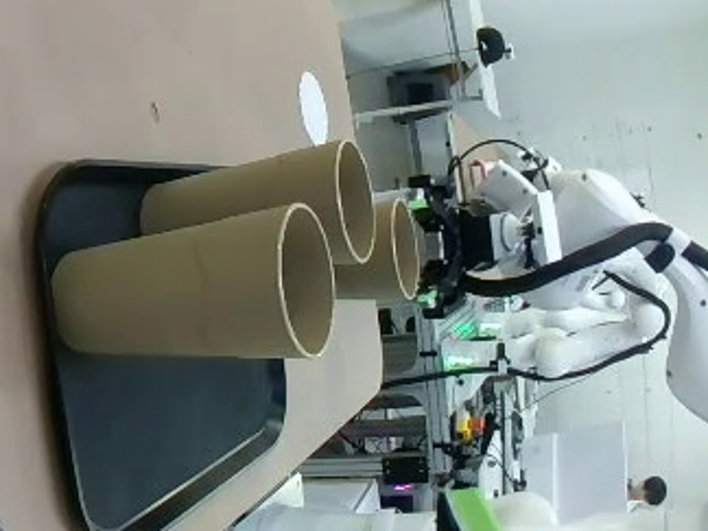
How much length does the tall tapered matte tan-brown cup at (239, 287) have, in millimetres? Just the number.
170
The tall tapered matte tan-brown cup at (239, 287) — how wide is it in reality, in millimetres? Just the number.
71
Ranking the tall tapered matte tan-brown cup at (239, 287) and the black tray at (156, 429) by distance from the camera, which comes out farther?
black tray
